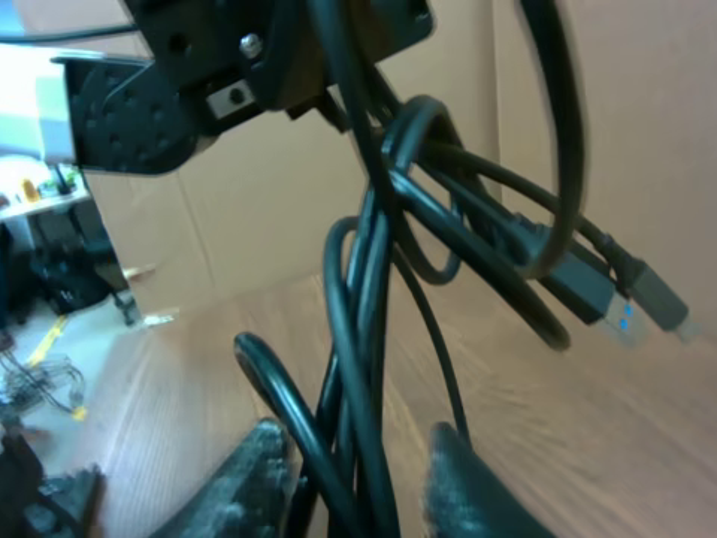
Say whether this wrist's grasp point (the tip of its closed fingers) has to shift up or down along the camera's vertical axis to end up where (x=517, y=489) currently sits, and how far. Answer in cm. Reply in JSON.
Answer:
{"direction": "down", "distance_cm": 17.2}

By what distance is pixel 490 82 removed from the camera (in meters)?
0.958

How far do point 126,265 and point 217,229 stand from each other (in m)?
0.180

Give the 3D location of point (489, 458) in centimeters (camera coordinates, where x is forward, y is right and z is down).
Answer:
(49.0, 13.3, 19.2)

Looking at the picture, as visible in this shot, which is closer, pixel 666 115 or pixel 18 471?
pixel 18 471

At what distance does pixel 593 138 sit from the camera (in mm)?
694

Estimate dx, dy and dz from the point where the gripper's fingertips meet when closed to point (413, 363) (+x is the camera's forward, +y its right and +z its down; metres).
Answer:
(0.568, 0.074, 0.095)

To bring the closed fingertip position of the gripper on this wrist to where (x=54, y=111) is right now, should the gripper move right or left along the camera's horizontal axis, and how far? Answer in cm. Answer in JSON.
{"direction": "left", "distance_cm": 15.4}

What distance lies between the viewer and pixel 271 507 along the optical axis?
0.079 meters

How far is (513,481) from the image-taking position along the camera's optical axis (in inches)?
18.07

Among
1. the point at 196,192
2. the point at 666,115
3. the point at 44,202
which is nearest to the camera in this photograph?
the point at 666,115

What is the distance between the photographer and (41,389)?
257.0 centimetres

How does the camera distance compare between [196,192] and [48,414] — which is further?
[48,414]

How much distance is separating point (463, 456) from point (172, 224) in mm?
914

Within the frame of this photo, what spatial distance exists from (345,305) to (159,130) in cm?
19.5

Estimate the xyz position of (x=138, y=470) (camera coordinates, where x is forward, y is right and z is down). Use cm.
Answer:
(58.2, -26.4, 24.1)

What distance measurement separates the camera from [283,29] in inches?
5.37

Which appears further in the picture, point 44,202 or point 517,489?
point 44,202

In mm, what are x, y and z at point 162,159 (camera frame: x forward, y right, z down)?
(251, -101, -57)

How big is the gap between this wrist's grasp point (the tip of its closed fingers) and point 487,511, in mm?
36

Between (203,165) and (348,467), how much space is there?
2.864ft

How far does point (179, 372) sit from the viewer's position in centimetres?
76.2

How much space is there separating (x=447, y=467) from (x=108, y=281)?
3.734m

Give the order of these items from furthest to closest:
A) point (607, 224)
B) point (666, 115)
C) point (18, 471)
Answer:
point (607, 224) > point (666, 115) > point (18, 471)

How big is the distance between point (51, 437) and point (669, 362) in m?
2.507

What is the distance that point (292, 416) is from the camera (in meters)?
0.088

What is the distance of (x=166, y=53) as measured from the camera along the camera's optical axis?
0.169 m
